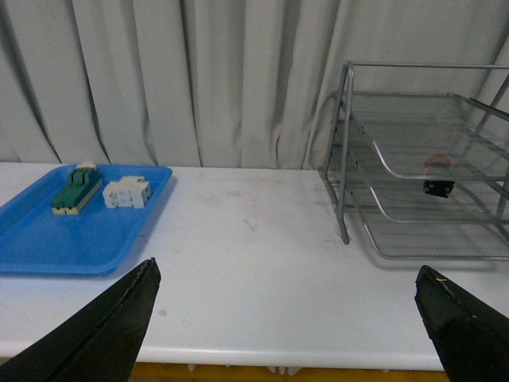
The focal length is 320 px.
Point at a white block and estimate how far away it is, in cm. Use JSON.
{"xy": [126, 192], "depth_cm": 59.1}
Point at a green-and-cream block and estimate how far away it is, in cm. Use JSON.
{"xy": [76, 189], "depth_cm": 60.4}
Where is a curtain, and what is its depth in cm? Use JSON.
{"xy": [199, 79], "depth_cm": 63.0}
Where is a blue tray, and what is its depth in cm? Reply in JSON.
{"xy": [71, 231], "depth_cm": 54.1}
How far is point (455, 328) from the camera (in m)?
0.081
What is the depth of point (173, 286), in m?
0.436
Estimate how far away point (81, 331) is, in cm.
6.8
